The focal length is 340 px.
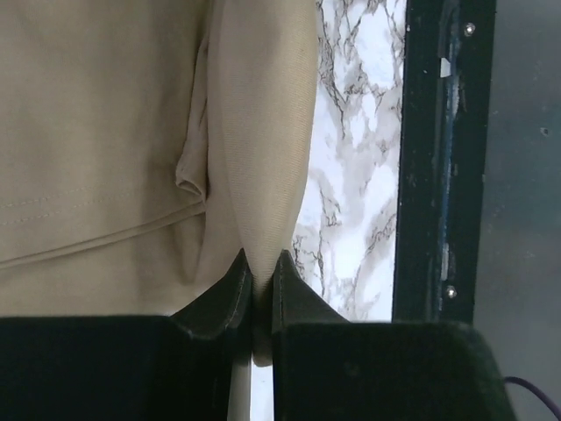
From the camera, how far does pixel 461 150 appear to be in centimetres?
31.7

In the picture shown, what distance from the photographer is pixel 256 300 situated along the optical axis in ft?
0.36

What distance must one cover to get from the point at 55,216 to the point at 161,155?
0.05 metres

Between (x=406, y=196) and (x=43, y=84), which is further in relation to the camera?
(x=406, y=196)

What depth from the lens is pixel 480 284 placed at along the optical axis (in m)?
0.36

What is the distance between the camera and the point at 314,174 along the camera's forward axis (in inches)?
9.06

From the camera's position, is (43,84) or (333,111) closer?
(43,84)

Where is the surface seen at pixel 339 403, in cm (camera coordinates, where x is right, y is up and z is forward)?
(0.5, -1.6, 2.8)

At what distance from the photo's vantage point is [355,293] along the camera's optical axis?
26.4 centimetres

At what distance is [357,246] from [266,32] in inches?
7.02

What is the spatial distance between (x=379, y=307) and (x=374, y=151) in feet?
0.41

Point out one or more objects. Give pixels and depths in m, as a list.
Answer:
- black rail (437, 158): 0.301 m

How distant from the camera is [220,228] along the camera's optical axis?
0.17m

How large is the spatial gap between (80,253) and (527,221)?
46.2cm

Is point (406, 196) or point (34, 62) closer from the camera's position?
point (34, 62)

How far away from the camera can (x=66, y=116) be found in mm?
146

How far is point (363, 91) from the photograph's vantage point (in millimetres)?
246

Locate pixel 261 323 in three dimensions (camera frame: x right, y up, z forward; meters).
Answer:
(-0.007, -0.036, 0.113)
